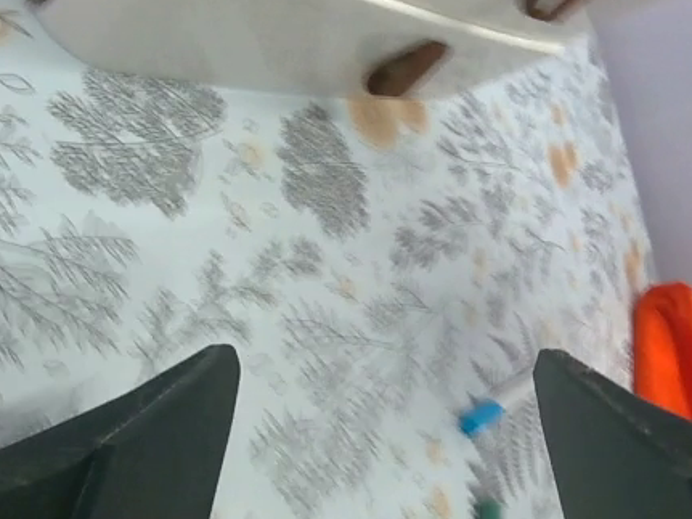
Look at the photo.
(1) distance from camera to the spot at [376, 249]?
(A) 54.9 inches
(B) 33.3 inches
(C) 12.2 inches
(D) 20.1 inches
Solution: C
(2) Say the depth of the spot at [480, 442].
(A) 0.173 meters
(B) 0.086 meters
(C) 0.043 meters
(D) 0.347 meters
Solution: D
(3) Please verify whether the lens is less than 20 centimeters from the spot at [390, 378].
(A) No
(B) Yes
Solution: A
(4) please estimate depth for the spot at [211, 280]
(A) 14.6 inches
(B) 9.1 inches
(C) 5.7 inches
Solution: B
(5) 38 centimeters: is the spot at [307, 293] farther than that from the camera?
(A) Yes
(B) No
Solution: B
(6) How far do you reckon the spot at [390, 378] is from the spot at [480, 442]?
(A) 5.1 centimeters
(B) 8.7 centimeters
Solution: B
